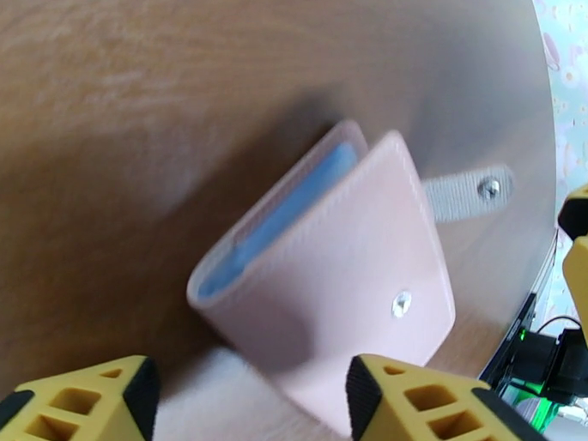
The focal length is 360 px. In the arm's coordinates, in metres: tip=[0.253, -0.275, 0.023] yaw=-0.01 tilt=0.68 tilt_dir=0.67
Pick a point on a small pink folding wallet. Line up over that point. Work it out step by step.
Small pink folding wallet: at (331, 271)
Going straight down, the gripper lands at: (266, 366)
Gap right in the image ≈ 0.020 m
Gap up in the image ≈ 0.025 m
Image right, in the arm's axes = (cos(yaw), sin(yaw)) = (cos(-0.01), sin(-0.01)) = (1.000, -0.010)
Image up, in the arm's axes = (-sin(yaw), cos(yaw)) = (0.010, 1.000)
Move = gap right · image right + gap up · image up = 0.020 · (1.000, -0.010) + 0.025 · (0.010, 1.000) = (0.020, 0.025) m
Goal = tip + move = (0.253, -0.275) + (0.020, 0.025) = (0.273, -0.250) m
Distance to move = √(0.020² + 0.025²) = 0.032 m
Lined up before the move (within 0.02 m)? 0.032 ≥ 0.02, so no
